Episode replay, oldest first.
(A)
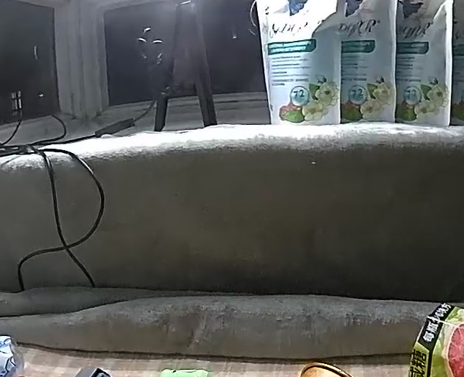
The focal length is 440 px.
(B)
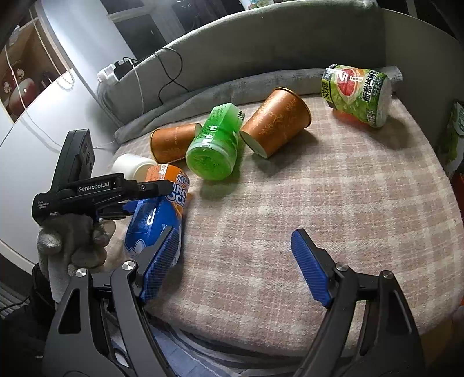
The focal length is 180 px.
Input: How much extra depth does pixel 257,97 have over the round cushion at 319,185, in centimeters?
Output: 15.4cm
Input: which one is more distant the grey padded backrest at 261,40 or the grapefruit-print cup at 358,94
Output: the grey padded backrest
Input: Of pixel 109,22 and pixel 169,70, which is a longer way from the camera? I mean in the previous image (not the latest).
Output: pixel 109,22
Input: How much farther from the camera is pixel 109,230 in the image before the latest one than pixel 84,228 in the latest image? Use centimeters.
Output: 30.0cm
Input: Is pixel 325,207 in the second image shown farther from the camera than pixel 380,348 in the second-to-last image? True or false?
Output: false
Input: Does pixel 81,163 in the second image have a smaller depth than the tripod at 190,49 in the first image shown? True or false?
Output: true
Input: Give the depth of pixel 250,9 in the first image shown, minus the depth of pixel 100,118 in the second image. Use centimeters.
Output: 60.8cm
